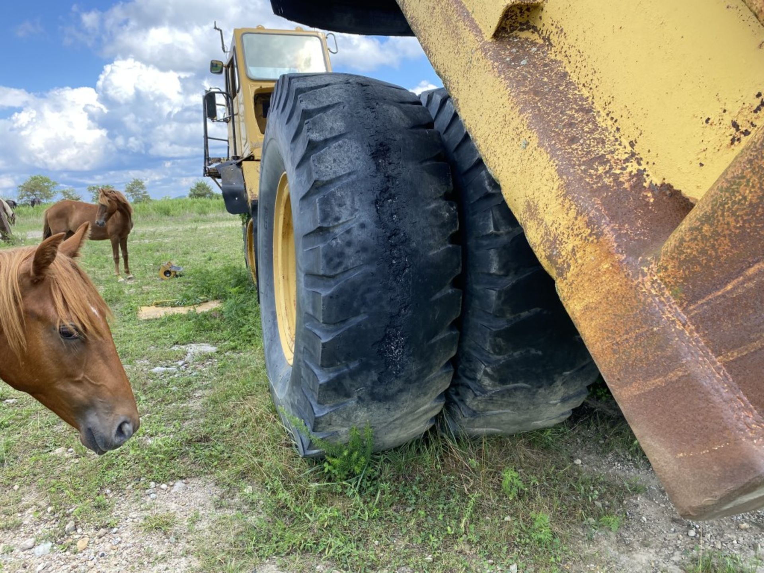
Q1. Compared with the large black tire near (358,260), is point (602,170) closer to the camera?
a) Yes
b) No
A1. a)

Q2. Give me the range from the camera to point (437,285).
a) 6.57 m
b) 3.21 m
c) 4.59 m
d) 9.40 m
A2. b)

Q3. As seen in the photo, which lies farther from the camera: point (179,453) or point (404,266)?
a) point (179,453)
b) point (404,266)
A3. a)

